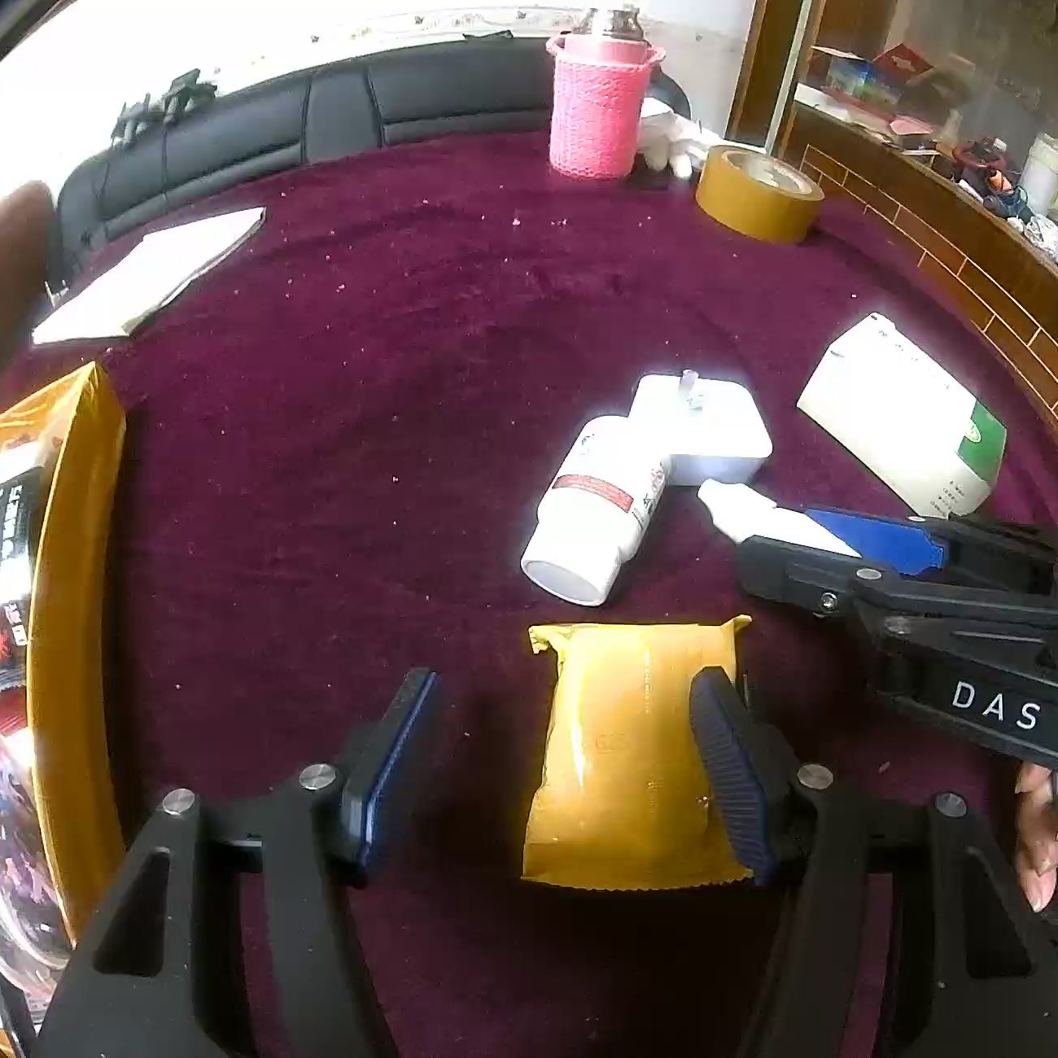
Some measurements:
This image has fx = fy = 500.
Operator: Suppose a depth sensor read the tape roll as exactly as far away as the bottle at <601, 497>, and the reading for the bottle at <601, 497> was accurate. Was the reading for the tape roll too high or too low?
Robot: too low
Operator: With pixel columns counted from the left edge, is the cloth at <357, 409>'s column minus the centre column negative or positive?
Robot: negative
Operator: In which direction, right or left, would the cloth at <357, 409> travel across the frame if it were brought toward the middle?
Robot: right
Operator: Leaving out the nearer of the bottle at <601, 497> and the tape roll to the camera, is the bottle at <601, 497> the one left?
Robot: no
